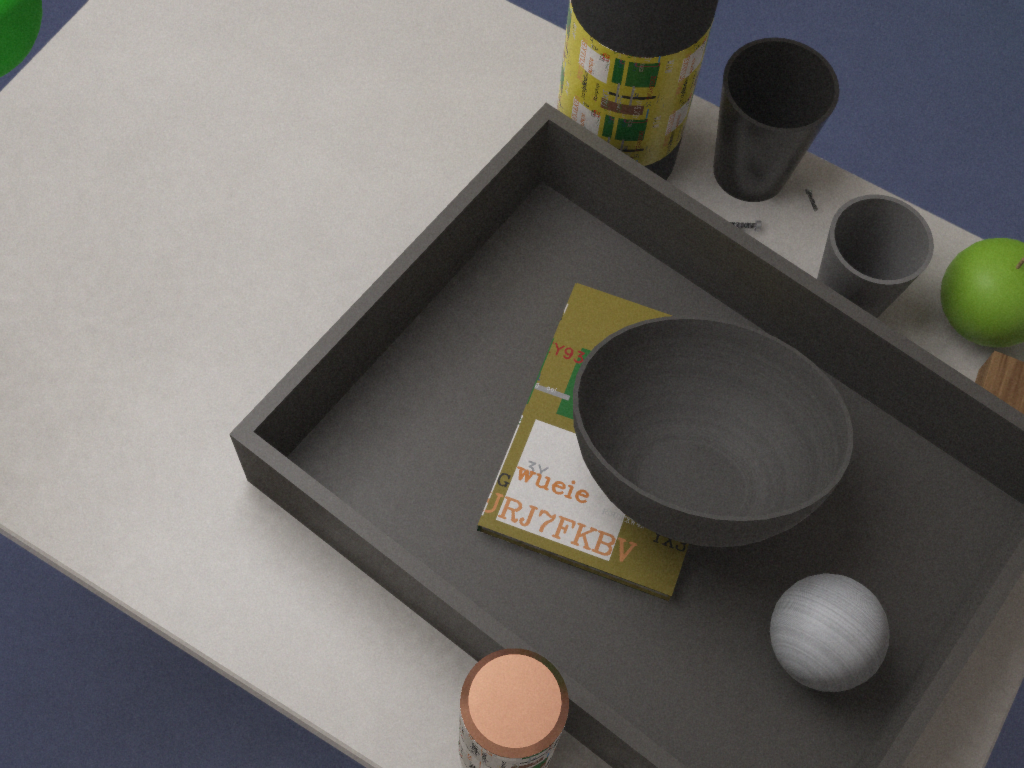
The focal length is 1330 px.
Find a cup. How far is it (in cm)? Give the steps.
Location: (875, 251)
Opposite edges: (844, 296), (905, 203)
Size in the image = sqrt((905 - 844)^2 + (296 - 203)^2) = 111 px
True size ≈ 7.1 cm
Depth = focal length * true size / size in the image = 1330 * 7.1 / 111 = 85.1 cm
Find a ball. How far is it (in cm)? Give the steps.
Location: (829, 632)
Opposite edges: (802, 579), (856, 685)
Size in the image = sqrt((856 - 802)^2 + (685 - 579)^2) = 119 px
True size ≈ 6.5 cm
Depth = focal length * true size / size in the image = 1330 * 6.5 / 119 = 72.6 cm
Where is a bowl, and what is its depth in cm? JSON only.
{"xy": [709, 429], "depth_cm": 83.2}
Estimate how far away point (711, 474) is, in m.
0.810
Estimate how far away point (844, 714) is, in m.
0.776
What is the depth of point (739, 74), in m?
0.879
